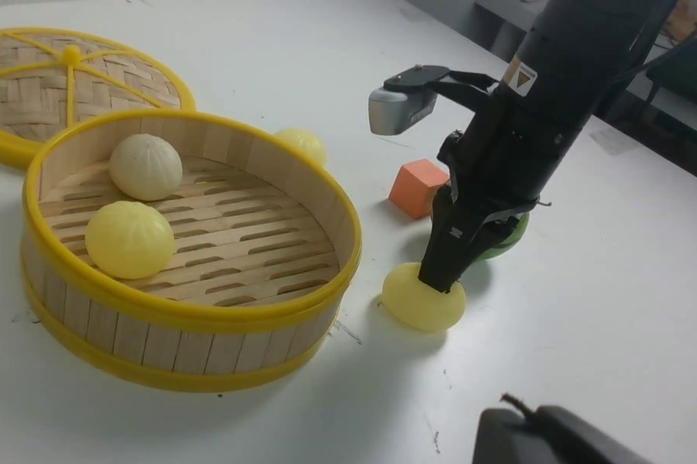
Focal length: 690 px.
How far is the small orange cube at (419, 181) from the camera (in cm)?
64.1
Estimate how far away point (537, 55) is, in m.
0.384
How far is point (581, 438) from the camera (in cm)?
10.3
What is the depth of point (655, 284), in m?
0.662
